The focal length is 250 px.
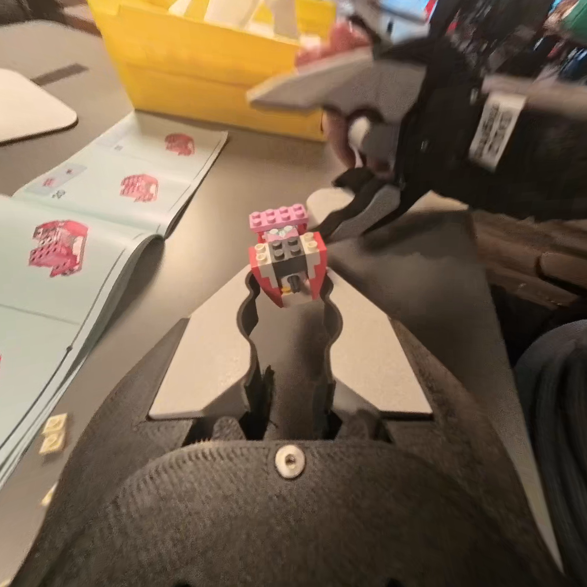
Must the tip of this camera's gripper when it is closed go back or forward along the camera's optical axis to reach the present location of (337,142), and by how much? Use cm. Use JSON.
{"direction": "forward", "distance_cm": 5.2}

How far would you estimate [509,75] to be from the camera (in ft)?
9.697

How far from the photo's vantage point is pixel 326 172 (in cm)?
32.3

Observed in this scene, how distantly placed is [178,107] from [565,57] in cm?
485.5

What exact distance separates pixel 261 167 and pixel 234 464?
317 mm

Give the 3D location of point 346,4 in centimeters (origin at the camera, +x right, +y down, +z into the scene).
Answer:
(18.3, -99.6, 84.8)

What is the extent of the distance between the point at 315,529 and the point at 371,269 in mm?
220

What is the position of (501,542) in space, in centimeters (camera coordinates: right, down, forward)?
(3.4, 4.1, 4.0)

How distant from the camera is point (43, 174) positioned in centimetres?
22.7

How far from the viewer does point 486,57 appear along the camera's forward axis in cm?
302.9

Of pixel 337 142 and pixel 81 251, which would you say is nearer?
pixel 81 251

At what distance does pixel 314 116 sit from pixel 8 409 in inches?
15.85

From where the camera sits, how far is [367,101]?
132mm

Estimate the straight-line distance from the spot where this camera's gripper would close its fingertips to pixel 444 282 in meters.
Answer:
0.180

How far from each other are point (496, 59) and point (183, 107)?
4.522 metres

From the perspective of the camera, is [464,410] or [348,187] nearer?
[464,410]

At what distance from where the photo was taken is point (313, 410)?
16.0 centimetres

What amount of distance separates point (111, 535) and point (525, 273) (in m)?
1.875

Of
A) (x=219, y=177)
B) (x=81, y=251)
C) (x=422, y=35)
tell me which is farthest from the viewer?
(x=219, y=177)

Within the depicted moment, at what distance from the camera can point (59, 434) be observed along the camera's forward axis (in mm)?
128

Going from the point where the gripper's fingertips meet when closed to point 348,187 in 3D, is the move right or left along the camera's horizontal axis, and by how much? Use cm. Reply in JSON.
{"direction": "right", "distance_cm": 4.5}

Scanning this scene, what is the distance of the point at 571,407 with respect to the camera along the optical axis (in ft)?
0.721

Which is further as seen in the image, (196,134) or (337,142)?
(196,134)

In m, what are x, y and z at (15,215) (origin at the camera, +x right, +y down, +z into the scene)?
(-0.195, -0.055, 0.173)

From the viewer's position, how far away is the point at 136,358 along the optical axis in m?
0.158

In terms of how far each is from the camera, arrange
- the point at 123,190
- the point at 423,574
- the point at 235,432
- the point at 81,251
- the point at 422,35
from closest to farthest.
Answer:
the point at 423,574 < the point at 235,432 < the point at 422,35 < the point at 81,251 < the point at 123,190

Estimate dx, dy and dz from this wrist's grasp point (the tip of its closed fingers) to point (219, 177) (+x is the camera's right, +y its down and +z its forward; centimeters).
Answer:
(-8.2, -11.4, 12.3)
